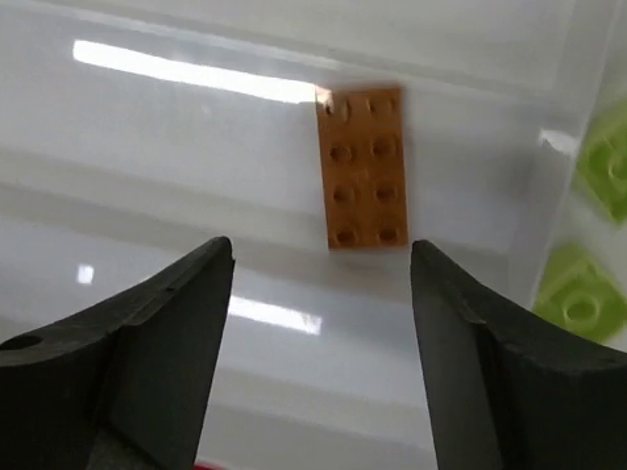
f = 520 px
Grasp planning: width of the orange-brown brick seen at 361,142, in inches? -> Best guess: 1.2 inches.
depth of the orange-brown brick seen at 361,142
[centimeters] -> Around 19.5 centimeters.
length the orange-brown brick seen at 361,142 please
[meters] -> Around 0.060 meters long.
